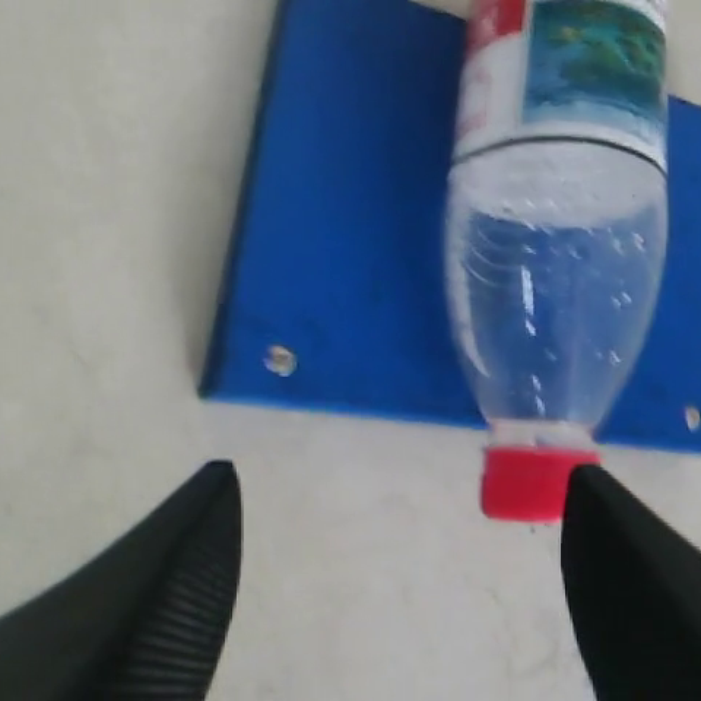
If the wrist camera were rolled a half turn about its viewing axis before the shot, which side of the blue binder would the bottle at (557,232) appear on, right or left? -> left
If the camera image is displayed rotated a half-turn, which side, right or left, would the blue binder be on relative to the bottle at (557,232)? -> right
